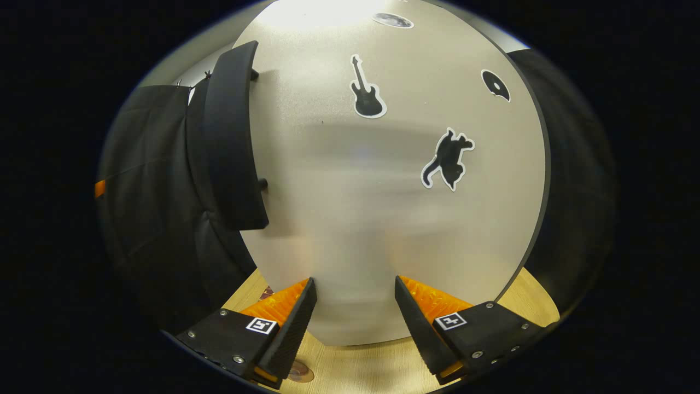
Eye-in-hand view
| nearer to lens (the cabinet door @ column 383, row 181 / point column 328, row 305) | The cabinet door @ column 383, row 181 |
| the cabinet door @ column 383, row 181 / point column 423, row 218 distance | 47 millimeters |
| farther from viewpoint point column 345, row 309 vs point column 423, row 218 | Point column 345, row 309 |
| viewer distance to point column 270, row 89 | 89 millimeters |
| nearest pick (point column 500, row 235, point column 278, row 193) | Point column 278, row 193 |
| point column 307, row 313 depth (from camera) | 101 millimeters |
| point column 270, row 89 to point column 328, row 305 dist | 218 millimeters |
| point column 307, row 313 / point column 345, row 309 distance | 62 millimeters |
